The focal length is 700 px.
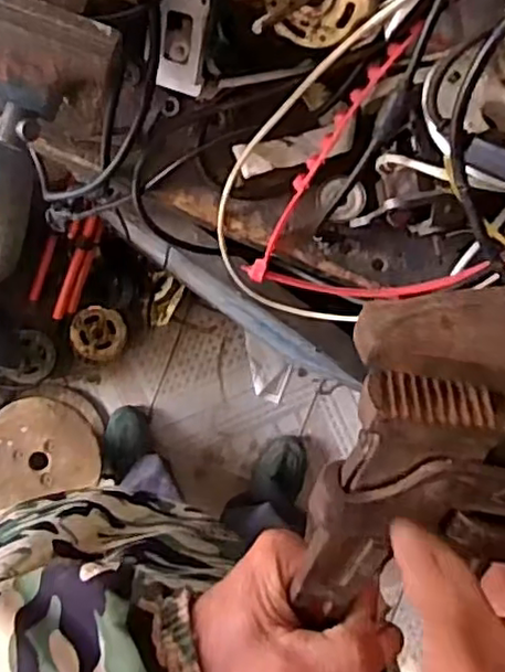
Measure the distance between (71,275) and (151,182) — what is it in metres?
0.604

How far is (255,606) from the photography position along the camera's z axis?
344 mm

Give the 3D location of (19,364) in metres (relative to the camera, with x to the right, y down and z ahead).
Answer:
(-0.451, 0.055, 1.279)

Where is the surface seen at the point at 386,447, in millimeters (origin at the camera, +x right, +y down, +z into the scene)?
(43, 38, 253)

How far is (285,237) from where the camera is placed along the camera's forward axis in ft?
1.934

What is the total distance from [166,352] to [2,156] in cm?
59.5

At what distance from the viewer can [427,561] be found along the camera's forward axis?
0.850ft

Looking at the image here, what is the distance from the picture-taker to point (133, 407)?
1.398 m

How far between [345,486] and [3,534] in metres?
0.578

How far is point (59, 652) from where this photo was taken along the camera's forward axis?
0.351 m

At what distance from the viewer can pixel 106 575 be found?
15.05 inches

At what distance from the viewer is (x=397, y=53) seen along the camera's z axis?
492mm

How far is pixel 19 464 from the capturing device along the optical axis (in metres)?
1.223

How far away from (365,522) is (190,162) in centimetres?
37.7

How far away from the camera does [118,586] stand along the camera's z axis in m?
0.370

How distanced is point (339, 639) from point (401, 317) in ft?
0.593

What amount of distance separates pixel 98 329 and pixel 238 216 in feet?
2.527

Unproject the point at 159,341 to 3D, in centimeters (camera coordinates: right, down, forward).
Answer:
(-19.7, 1.0, 140.6)
